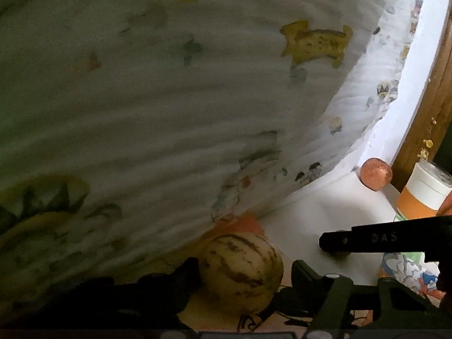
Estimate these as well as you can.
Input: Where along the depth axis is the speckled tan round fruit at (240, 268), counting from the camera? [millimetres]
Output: 128 millimetres
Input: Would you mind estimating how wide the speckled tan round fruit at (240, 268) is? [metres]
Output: 0.048 metres
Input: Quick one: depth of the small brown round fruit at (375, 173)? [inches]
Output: 16.2 inches
